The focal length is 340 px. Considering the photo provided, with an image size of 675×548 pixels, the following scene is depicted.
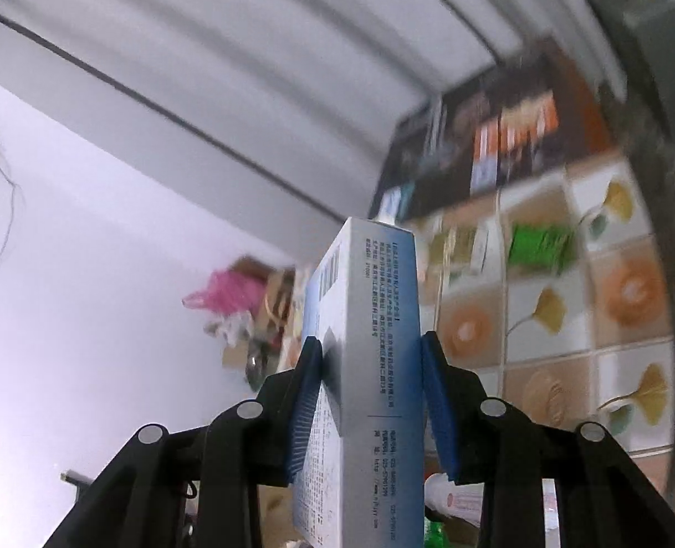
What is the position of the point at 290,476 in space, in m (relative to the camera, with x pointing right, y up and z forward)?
(-0.012, -0.046, 0.067)

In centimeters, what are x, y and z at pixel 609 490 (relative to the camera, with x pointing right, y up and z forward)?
(5.4, -4.5, 4.2)

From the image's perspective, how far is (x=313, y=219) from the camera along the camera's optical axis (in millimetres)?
1495

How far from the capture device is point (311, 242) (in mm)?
1458

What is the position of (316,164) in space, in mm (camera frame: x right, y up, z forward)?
(-85, 423, 1277)

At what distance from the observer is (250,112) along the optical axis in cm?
110.3

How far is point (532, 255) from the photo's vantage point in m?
0.32

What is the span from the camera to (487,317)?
0.36m

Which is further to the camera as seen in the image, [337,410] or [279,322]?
[279,322]

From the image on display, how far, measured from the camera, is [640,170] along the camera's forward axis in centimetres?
58.2

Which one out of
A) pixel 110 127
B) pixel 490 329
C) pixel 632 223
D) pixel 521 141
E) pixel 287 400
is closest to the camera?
pixel 287 400

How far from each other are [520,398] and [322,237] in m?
1.28

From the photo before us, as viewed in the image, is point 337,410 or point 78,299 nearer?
point 337,410

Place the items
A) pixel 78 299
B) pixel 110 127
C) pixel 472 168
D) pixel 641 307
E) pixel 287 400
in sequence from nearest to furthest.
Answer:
1. pixel 287 400
2. pixel 641 307
3. pixel 472 168
4. pixel 110 127
5. pixel 78 299

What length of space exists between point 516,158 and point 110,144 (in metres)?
1.30

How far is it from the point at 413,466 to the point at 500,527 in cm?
5.5

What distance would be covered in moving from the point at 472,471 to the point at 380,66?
39.72 inches

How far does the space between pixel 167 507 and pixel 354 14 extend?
1026mm

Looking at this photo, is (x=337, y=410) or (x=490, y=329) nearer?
(x=337, y=410)

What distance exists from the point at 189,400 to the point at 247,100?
1393 mm

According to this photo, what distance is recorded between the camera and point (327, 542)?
3.42 inches

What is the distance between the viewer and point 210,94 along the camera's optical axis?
104.6 centimetres

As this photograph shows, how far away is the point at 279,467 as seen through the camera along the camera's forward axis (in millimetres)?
66
